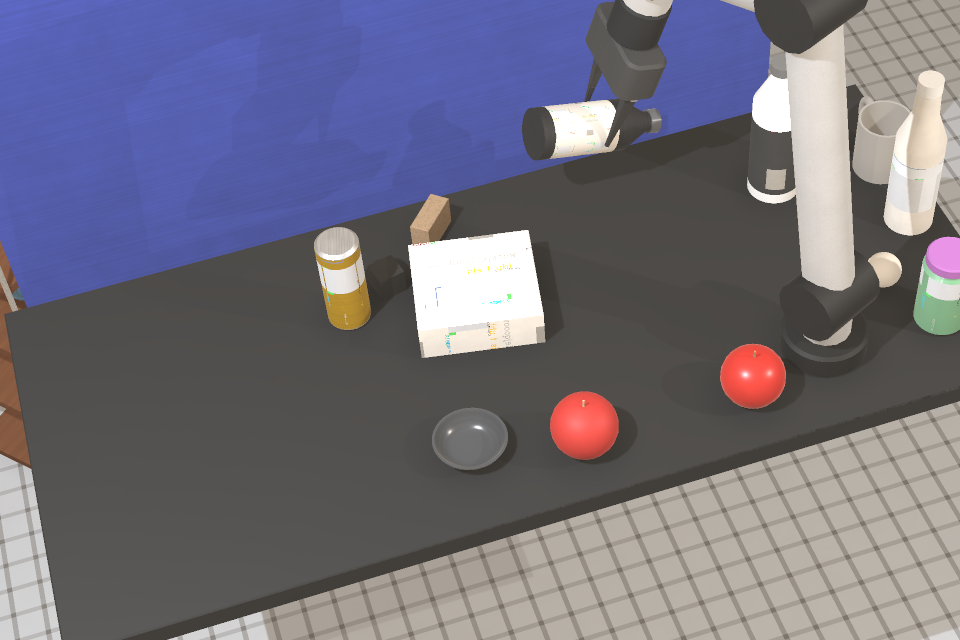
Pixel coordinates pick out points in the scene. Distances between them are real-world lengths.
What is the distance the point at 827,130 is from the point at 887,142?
0.398 metres

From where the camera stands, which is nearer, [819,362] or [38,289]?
[819,362]

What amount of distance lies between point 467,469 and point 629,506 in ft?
3.544

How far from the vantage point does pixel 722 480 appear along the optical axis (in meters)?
3.026

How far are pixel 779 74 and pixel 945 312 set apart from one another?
13.47 inches

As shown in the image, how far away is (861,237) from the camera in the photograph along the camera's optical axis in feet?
7.164

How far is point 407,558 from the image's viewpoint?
193.5 cm

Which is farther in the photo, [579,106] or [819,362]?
[579,106]

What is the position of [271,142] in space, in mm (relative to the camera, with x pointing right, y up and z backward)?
(-298, 254, -2511)

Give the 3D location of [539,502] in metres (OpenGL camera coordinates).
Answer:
(0.066, -0.204, -1.959)

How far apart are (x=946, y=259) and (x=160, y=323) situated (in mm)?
944

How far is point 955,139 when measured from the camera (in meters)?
3.523

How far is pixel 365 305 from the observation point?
2.123m

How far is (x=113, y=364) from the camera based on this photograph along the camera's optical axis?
2131mm

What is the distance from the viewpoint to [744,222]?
87.14 inches

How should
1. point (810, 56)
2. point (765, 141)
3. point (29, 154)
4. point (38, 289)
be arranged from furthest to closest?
point (38, 289) → point (29, 154) → point (765, 141) → point (810, 56)

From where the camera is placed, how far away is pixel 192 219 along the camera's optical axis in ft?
8.441
